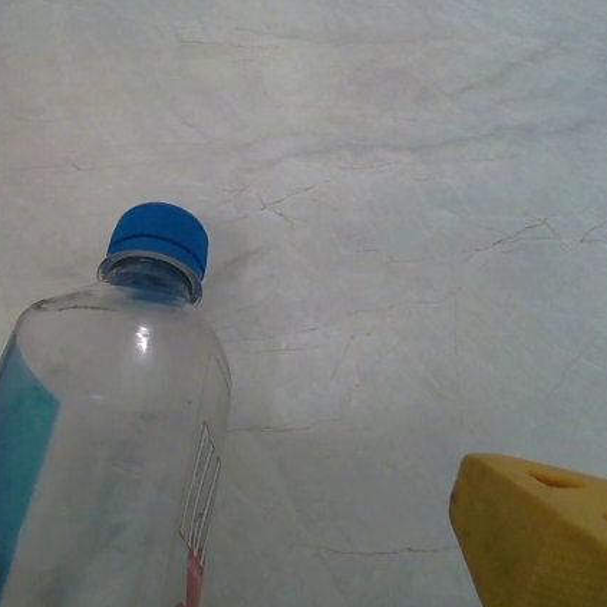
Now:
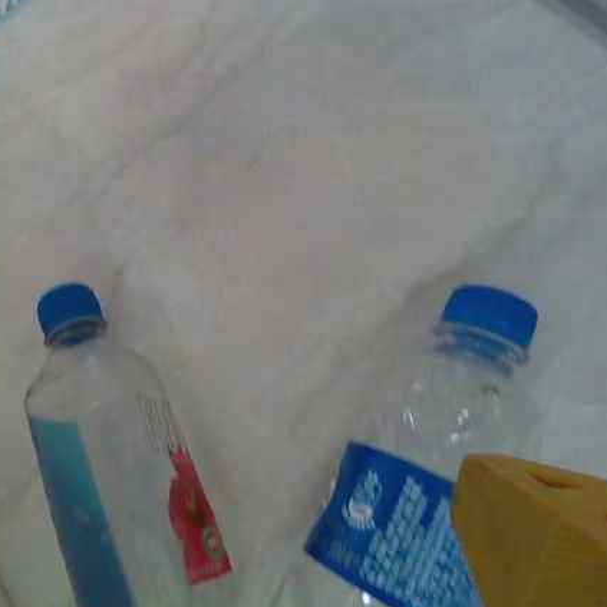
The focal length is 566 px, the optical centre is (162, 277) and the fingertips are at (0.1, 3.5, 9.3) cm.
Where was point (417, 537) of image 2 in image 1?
out of view
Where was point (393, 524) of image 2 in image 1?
out of view
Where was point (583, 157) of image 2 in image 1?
out of view
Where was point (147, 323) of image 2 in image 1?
[242, 341]
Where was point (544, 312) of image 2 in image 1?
out of view
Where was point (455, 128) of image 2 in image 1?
out of view
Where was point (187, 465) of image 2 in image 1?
[196, 591]
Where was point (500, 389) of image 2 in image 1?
out of view
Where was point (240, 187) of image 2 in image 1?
[473, 256]
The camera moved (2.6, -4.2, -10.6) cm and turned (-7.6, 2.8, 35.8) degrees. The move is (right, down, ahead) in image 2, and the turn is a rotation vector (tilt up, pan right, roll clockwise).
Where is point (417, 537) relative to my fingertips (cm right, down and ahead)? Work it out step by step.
Same point in image 1: out of view, so can't triangulate
Estimated depth ≈ 16.6 cm
Right of the camera = (x − centre x) × depth ÷ focal length = (417 − 162) × 16.6 ÷ 566 = 7.5 cm
Down from the camera = (y − centre y) × depth ÷ focal length = (537 − 277) × 16.6 ÷ 566 = 7.6 cm
Offset = (right, down, depth) − fingertips = (7.5, 7.6, 16.6) − (0.1, 3.5, 9.3) = (7.4, 4.1, 7.3) cm
Between the fingers? no
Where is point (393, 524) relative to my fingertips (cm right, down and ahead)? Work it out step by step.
Same point in image 1: out of view, so can't triangulate
Estimated depth ≈ 17.0 cm
Right of the camera = (x − centre x) × depth ÷ focal length = (393 − 162) × 17.0 ÷ 566 = 6.9 cm
Down from the camera = (y − centre y) × depth ÷ focal length = (524 − 277) × 17.0 ÷ 566 = 7.4 cm
Offset = (right, down, depth) − fingertips = (6.9, 7.4, 17.0) − (0.1, 3.5, 9.3) = (6.8, 3.9, 7.7) cm
Between the fingers? no
